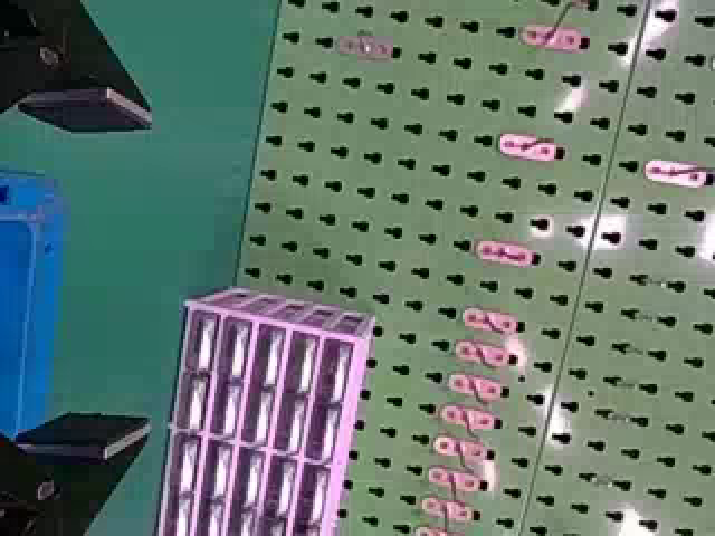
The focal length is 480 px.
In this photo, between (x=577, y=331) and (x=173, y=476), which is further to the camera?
(x=577, y=331)

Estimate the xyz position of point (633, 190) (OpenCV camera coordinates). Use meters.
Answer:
(0.377, -0.105, 0.650)

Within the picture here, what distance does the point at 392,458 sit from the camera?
2.399 ft

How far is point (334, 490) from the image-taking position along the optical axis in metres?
0.619

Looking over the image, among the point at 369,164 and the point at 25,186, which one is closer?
the point at 25,186

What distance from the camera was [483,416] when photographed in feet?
2.318

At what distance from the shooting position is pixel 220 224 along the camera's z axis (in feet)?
2.127

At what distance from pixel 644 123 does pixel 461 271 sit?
12.36 inches

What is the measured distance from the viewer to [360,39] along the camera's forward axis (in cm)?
68.2

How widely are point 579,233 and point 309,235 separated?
0.388 m

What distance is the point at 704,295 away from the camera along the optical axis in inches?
25.56

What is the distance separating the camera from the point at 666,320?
67.0cm

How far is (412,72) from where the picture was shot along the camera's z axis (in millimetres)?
677

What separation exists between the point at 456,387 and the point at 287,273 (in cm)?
30.3

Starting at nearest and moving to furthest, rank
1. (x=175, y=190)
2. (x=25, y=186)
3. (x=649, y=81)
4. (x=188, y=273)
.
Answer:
1. (x=25, y=186)
2. (x=175, y=190)
3. (x=188, y=273)
4. (x=649, y=81)

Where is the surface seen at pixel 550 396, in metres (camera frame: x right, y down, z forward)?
(0.280, 0.186, 0.690)

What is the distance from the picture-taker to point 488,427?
70.7cm

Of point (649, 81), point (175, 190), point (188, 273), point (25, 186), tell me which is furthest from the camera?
point (649, 81)

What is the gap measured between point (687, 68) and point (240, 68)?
584mm

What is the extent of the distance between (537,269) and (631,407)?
24.0 centimetres

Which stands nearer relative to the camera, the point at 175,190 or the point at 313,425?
the point at 175,190

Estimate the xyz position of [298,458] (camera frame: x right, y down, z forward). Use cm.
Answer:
(-7.2, 23.4, 58.9)

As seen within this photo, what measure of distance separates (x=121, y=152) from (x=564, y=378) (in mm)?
624
